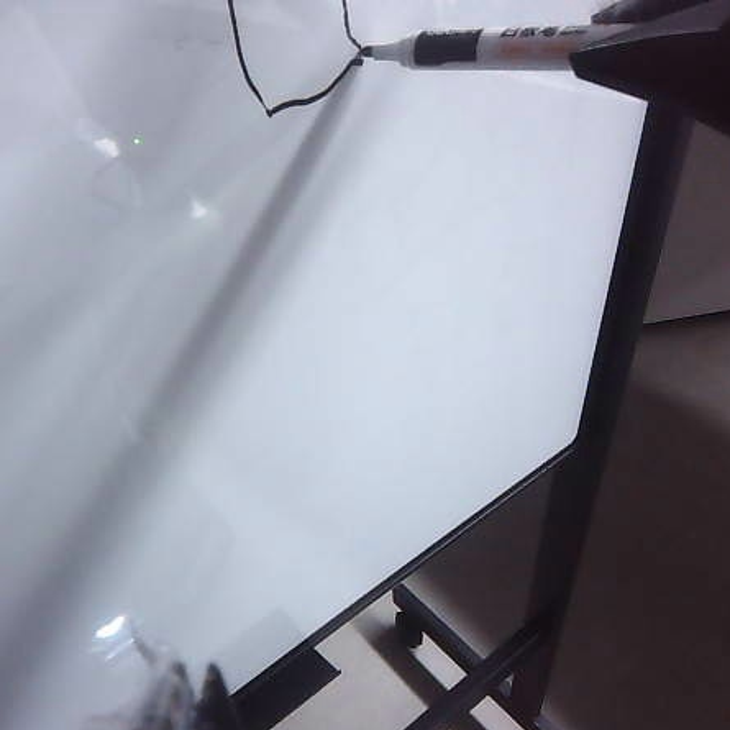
the pen seen at (496, 45) camera range - 27.4 centimeters
lateral gap from the fingertips to the pen seen at (496, 45) - 9.2 centimeters to the right
the pen seen at (496, 45) vertical offset from gripper line, end-effector frame - 5.9 centimeters up
